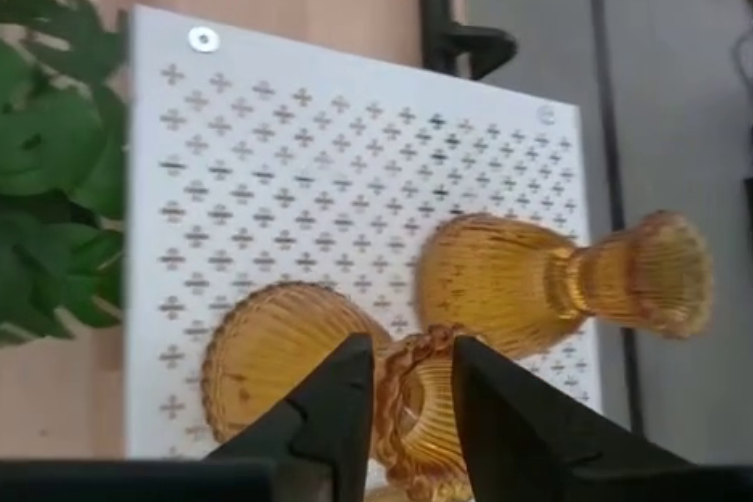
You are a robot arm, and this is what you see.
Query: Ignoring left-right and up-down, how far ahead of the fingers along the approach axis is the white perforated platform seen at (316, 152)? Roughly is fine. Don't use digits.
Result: eleven centimetres
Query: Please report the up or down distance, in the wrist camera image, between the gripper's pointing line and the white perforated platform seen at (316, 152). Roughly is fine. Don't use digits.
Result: up: three centimetres
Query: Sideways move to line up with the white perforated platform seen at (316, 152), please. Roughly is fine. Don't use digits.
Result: left: three centimetres
